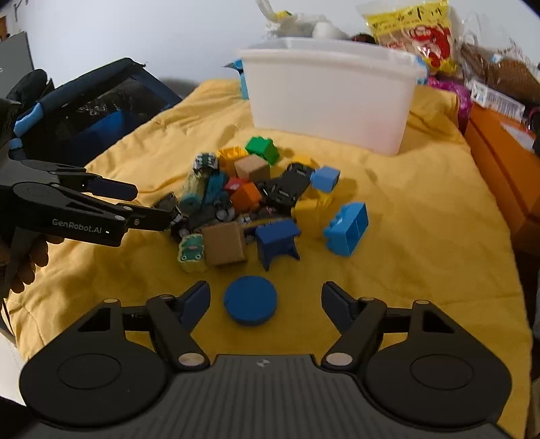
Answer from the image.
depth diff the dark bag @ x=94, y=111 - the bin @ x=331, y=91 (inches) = 9.7
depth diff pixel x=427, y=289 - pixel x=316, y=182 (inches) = -2.6
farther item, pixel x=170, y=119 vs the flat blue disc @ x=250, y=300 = pixel x=170, y=119
